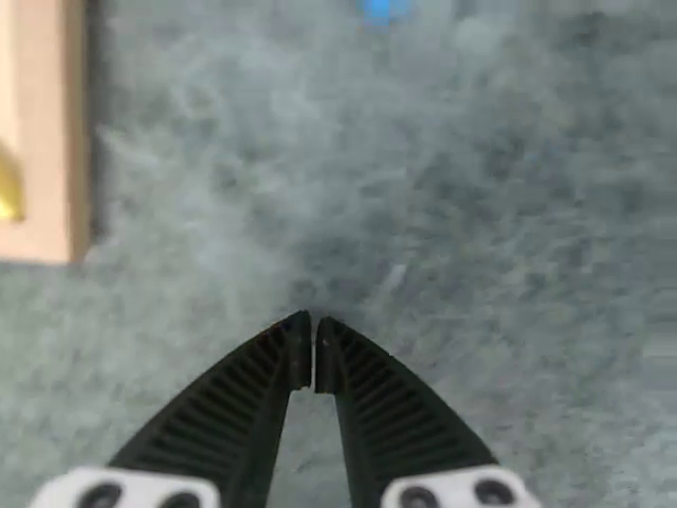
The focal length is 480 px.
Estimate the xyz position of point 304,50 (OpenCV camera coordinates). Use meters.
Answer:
(-0.010, -0.045, 0.105)

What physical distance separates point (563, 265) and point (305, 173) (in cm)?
6.9

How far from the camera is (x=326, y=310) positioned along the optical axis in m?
0.124

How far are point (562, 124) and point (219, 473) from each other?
10.2 centimetres

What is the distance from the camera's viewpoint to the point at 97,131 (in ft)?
0.358

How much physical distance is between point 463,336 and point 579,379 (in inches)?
1.42

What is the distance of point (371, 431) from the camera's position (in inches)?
3.49

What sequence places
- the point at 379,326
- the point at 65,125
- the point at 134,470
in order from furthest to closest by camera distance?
the point at 379,326
the point at 65,125
the point at 134,470

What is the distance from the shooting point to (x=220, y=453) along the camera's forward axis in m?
0.082

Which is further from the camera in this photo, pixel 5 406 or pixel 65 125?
pixel 5 406

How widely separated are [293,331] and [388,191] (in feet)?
0.135

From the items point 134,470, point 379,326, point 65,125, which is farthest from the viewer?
point 379,326

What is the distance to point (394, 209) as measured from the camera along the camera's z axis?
0.381ft

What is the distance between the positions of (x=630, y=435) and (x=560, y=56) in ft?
0.356

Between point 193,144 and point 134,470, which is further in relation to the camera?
point 193,144

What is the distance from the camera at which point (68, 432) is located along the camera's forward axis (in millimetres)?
135

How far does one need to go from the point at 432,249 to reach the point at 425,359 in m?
0.031

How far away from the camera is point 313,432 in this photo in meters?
0.134

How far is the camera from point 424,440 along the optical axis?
86 mm

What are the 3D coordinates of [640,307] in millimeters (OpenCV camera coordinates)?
(77, 14, 127)

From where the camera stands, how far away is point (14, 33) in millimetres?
94

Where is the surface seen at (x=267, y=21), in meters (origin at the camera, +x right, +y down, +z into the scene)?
(-0.018, -0.050, 0.103)

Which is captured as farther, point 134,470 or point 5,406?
point 5,406
